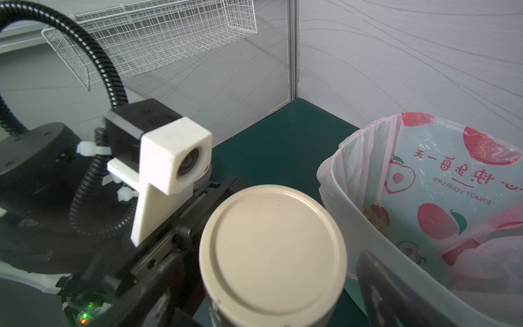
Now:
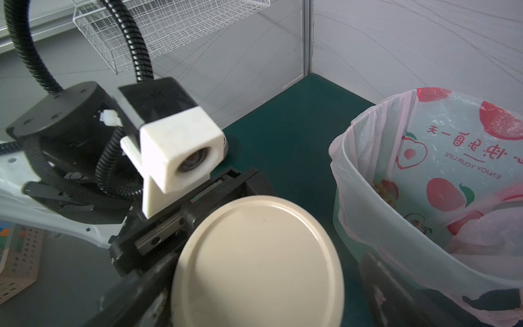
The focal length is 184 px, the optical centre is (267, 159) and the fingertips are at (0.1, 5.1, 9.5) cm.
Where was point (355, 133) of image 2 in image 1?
[344, 157]
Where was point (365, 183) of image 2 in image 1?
[354, 208]
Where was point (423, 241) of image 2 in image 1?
[415, 270]
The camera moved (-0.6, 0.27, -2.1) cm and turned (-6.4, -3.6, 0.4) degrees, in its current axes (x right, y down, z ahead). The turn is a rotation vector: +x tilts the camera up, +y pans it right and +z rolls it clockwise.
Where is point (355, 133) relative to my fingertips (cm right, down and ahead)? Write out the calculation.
Match in image 1: (344, 157)
Lens distortion: small
Corrected for the turn = (344, 157) rotated by (6.4, 3.6, -0.4) degrees = (359, 135)
Shift in x = 359 - 355 = 4 px, too small to triangulate
Depth by eye ≈ 26.7 cm
Right of the camera ≈ 12.7 cm
Down from the camera ≈ -3.5 cm
From the fingertips = (right, down, depth) - fingertips = (12.7, -3.5, 26.7) - (0.1, 5.1, 9.5) = (12.6, -8.6, 17.2) cm
Between the fingers? no
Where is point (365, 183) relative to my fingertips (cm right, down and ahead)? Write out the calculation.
Match in image 1: (354, 208)
Lens distortion: small
Corrected for the turn = (354, 208) rotated by (6.4, 3.6, -0.4) degrees = (367, 187)
Shift in y = 187 - 183 = 4 px, too small to triangulate
Depth by eye ≈ 20.6 cm
Right of the camera ≈ 10.9 cm
Down from the camera ≈ 2.5 cm
From the fingertips = (right, down, depth) - fingertips = (10.9, 2.5, 20.6) - (0.1, 5.1, 9.5) = (10.8, -2.6, 11.1) cm
Between the fingers? no
